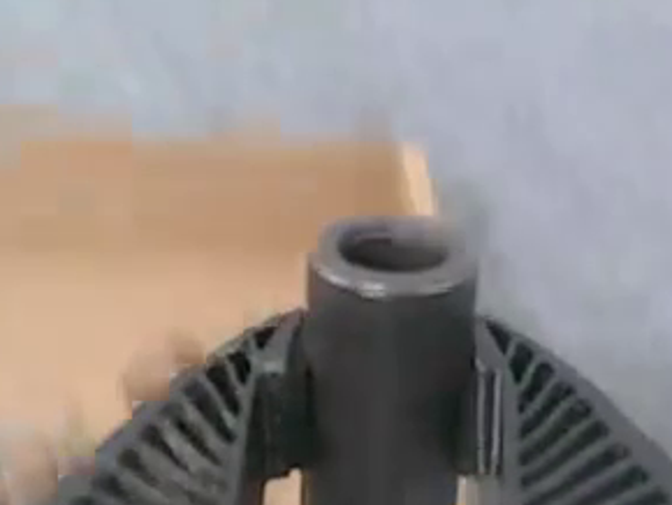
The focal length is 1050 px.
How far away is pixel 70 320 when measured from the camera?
0.862ft

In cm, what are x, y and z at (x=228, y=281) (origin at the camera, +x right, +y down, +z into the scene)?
(-2.7, 0.7, 26.9)

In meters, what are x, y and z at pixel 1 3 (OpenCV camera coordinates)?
(-0.109, -0.081, 0.345)

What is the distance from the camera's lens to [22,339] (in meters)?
0.260

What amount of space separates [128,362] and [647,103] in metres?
0.192

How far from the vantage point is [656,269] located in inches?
11.96

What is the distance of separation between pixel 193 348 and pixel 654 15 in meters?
0.216

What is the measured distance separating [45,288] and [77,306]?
0.034 ft

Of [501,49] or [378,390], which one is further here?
[501,49]

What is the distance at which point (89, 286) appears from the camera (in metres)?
0.268

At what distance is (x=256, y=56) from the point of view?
33.5 cm

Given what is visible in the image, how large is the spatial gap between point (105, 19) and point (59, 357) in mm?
130

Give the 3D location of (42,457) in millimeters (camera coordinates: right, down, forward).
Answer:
(-64, 44, 242)

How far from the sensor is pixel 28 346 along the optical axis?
0.852 feet

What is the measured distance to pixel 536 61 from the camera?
349 millimetres

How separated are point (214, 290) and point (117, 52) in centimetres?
10.5

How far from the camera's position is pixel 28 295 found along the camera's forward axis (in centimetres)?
26.7

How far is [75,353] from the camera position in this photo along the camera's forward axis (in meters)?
0.258

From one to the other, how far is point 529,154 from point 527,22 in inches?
2.43
